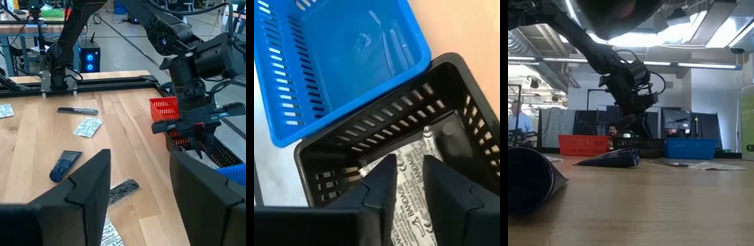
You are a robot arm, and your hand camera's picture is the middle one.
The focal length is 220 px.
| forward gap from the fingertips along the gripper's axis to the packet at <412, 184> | 3.4 cm |
